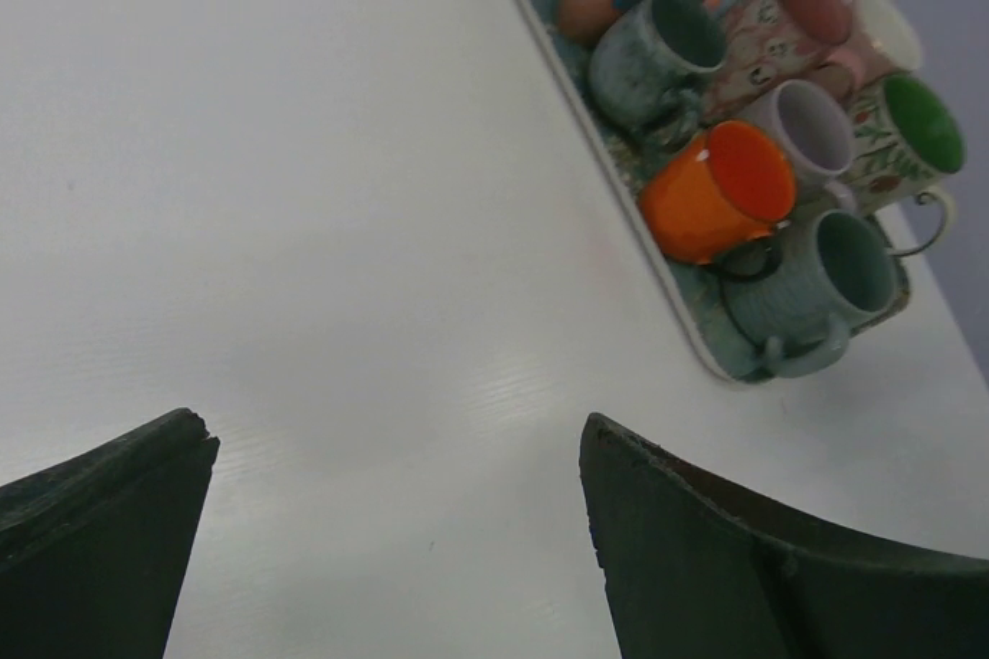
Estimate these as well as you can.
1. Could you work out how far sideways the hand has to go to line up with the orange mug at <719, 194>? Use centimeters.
22.6 cm to the right
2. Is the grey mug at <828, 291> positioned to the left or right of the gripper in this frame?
Right
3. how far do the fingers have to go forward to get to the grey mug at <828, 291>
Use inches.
9.8 in
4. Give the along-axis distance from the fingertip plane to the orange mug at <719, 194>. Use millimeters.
296 mm
